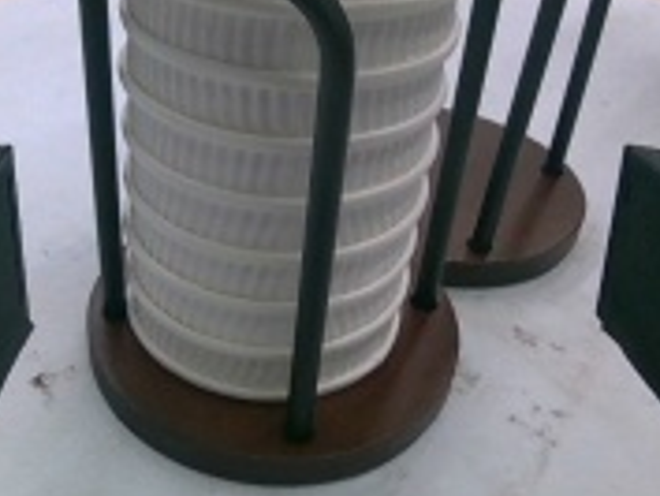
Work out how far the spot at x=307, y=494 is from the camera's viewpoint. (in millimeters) Around 205 millimeters
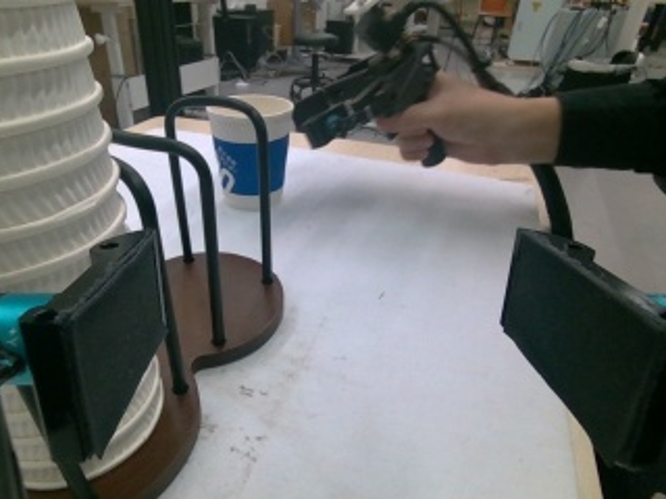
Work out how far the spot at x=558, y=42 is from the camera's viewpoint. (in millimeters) Around 2761 millimeters
